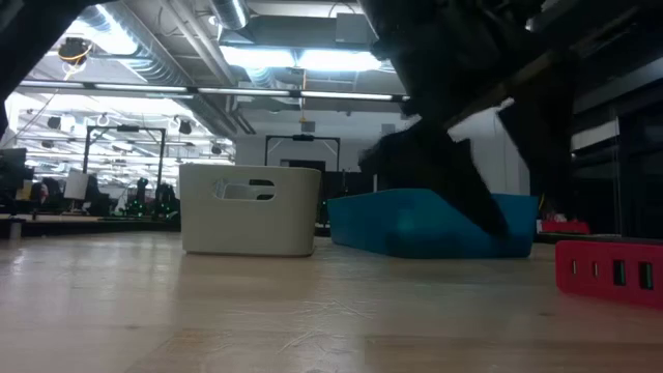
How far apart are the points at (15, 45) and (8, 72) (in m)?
0.034
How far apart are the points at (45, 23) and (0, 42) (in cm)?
4.4
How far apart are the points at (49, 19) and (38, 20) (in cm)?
0.8
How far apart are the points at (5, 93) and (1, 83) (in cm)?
1.4
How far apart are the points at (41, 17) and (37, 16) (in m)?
0.003
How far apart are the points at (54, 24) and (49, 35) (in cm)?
1.4
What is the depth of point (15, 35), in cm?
33.0
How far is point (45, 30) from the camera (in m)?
0.342
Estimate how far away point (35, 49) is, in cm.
35.0
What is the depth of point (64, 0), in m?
0.331
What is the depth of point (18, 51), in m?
0.342
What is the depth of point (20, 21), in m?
0.323
